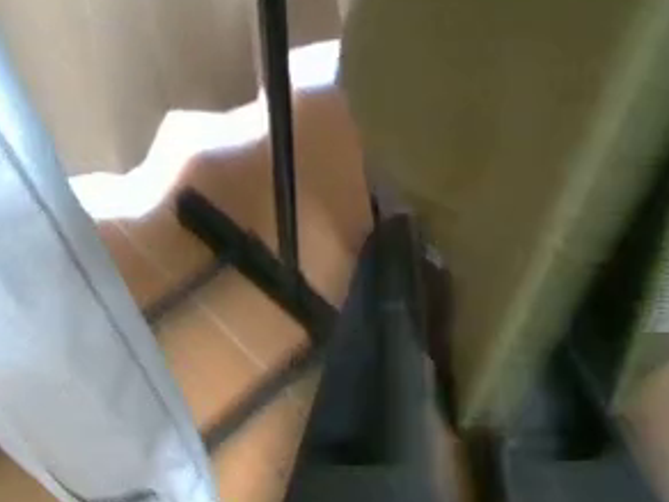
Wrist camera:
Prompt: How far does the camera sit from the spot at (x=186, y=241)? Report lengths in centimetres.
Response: 91.7 cm

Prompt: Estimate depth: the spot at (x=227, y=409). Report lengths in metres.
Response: 0.790 m

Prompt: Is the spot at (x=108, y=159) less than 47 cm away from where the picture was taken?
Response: no

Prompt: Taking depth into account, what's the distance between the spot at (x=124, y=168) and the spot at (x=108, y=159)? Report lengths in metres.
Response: 0.025 m

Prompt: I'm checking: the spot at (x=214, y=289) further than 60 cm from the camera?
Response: yes

